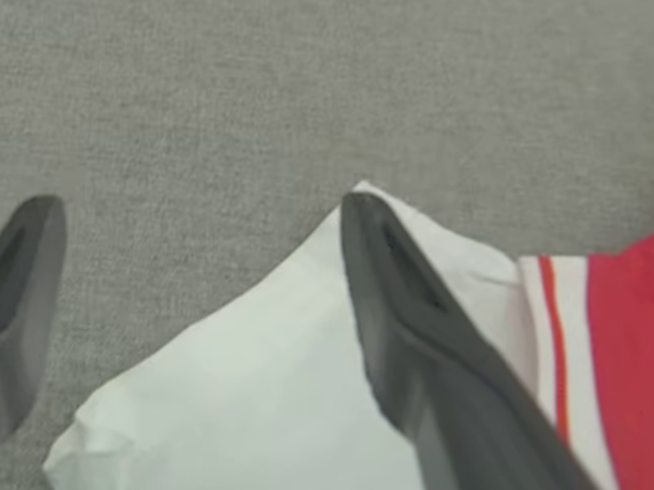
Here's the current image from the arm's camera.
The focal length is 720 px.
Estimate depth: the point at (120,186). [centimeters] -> 19.6 centimeters
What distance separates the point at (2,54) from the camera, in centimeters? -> 20.5 centimeters
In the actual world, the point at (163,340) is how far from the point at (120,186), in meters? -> 0.047 meters
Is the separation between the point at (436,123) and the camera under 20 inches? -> Yes
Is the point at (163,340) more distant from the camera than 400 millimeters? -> No
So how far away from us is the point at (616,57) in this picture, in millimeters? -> 295 millimeters
